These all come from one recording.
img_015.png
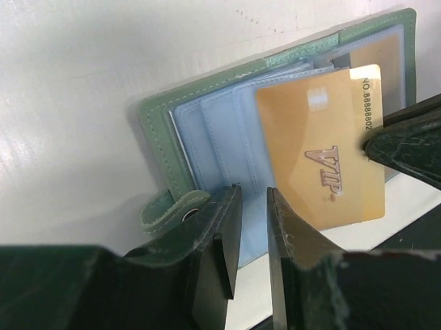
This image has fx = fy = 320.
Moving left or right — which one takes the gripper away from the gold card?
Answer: left
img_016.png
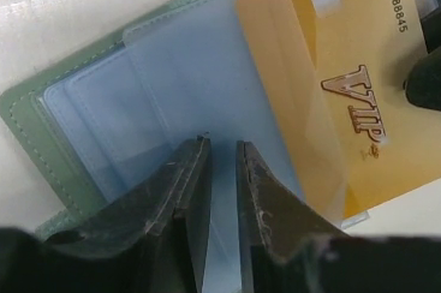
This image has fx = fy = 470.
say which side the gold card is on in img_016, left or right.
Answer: right
